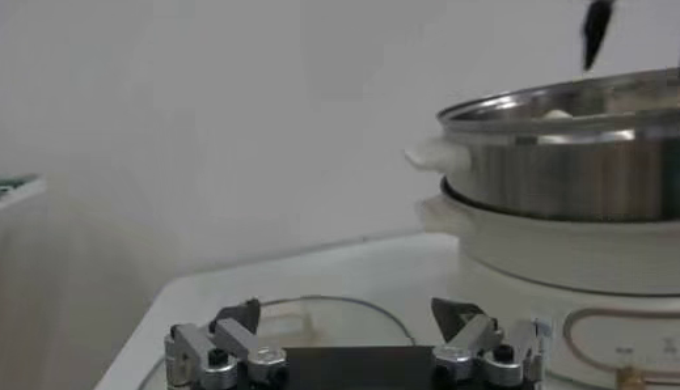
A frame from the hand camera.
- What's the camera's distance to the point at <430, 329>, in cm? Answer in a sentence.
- Measured from the camera, the point at <430, 329> is 46.0 cm away.
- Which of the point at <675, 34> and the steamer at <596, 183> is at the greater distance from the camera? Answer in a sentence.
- Ranking the point at <675, 34> and the steamer at <596, 183> by depth, the farther comes out as the point at <675, 34>.
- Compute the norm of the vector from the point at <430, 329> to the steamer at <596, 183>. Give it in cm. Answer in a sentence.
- In the real scene, the point at <430, 329> and the steamer at <596, 183> are separated by 23.6 cm, point to point.
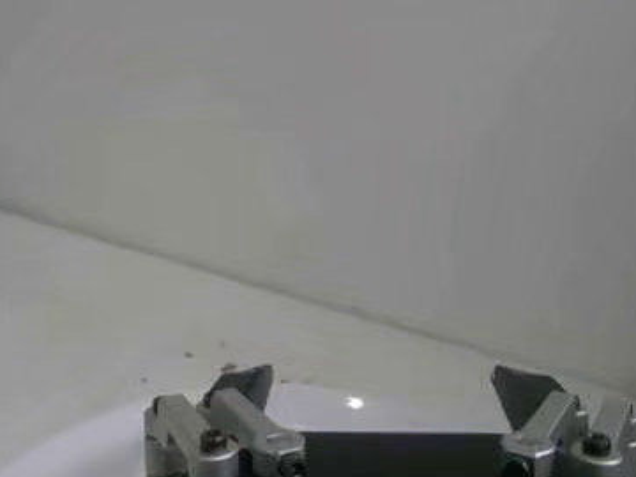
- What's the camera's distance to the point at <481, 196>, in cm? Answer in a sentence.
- Measured from the camera, the point at <481, 196> is 49.5 cm away.
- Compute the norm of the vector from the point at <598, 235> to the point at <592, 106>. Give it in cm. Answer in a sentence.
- In the real scene, the point at <598, 235> and the point at <592, 106> are separated by 10.8 cm, point to point.
